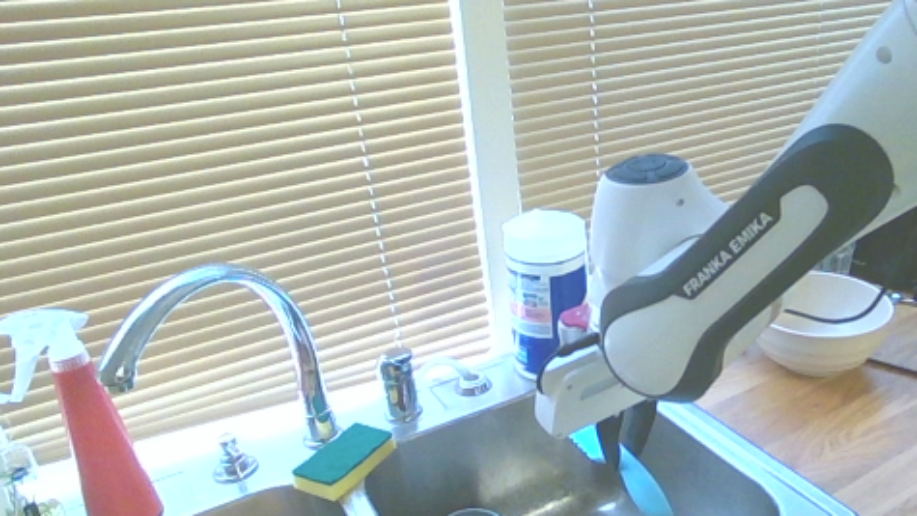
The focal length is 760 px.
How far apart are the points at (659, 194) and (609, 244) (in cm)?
6.3
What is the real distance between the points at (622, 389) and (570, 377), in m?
0.073
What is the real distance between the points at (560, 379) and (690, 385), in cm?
17.4
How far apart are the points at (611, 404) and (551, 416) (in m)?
0.067
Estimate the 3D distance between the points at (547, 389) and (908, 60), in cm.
41.2
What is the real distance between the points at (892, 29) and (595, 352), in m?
0.384
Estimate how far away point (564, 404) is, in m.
0.697
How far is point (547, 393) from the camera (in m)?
0.698
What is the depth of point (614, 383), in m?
0.724
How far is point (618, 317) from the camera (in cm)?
55.2
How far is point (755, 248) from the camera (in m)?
0.474
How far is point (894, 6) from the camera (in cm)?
43.5
